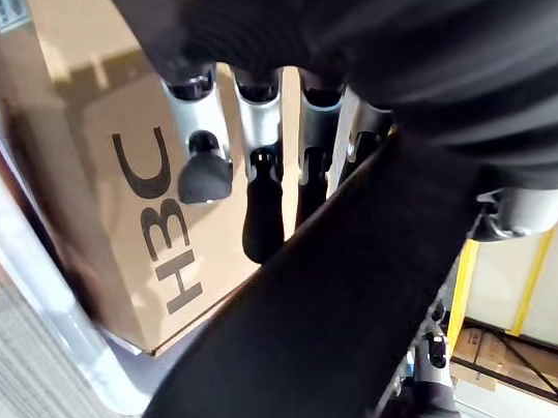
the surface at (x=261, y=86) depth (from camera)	11 cm
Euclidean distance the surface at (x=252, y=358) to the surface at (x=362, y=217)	5 cm
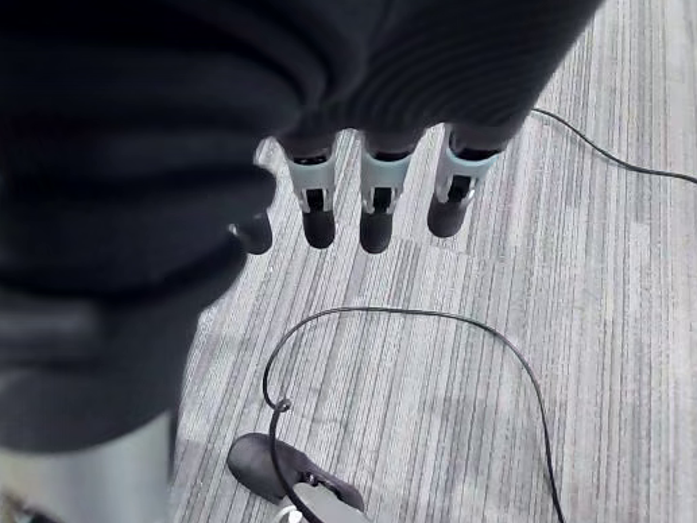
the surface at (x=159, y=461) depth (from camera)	7 cm
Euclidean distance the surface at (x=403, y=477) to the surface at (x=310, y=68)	61 cm
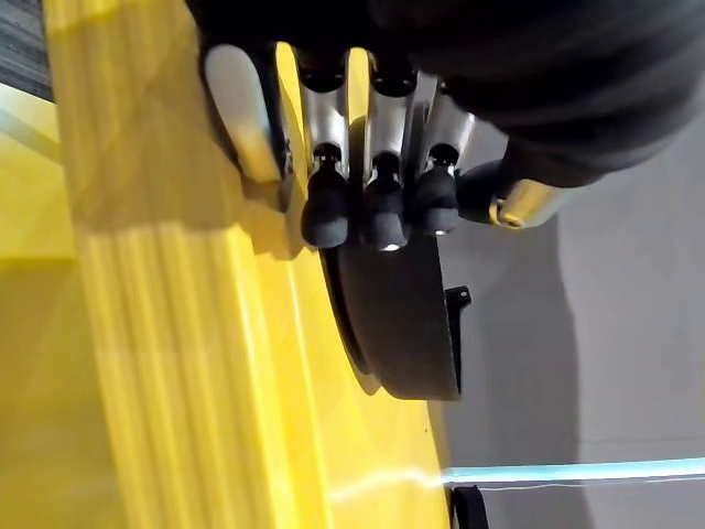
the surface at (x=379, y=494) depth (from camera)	16 cm
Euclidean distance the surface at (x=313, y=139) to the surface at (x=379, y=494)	15 cm
